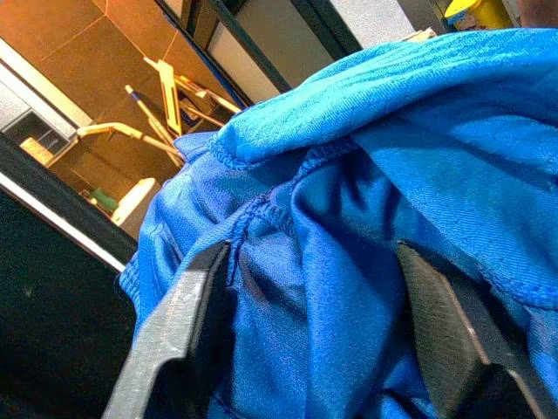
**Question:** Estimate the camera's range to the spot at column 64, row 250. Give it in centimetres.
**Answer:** 32.6 cm

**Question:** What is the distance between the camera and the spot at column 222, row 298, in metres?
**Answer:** 0.096 m

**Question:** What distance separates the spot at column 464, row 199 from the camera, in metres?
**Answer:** 0.086 m

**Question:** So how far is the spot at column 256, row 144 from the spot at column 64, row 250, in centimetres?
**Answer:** 29.4 cm

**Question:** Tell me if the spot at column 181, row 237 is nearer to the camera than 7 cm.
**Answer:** no

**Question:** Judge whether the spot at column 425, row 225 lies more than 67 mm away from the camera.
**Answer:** yes

